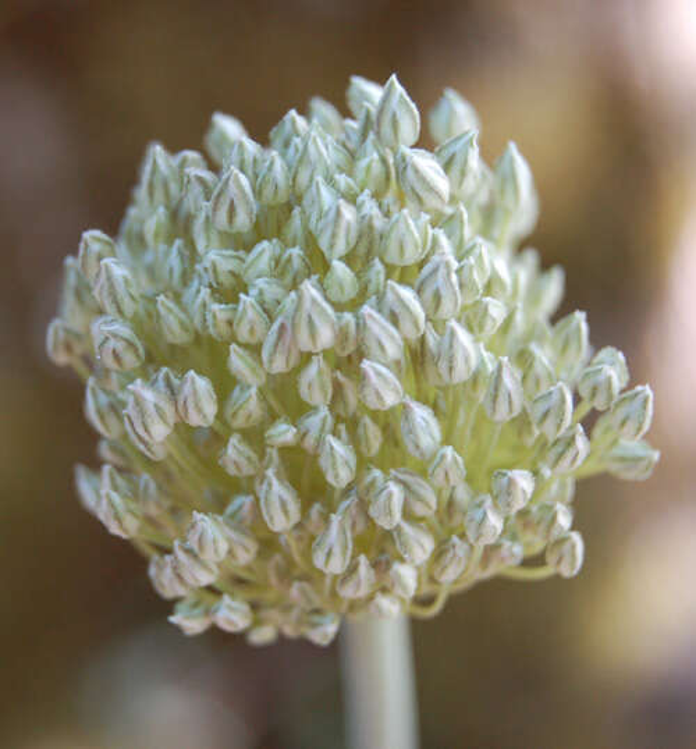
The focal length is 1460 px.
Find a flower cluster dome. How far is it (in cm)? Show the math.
Pixel: (336, 373)
Edges: (68, 273), (641, 478)
Span in pixels = √((641 − 68)² + (478 − 273)²) = 609 px
True span ≈ 4.1 cm
Distance = focal length × true span / span in pixels = 1460 × 4.1 / 609 = 9.8 cm
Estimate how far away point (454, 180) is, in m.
0.101
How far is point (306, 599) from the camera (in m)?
0.102
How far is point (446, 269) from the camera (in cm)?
9.5
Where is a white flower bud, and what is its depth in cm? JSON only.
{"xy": [396, 116], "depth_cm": 10.0}
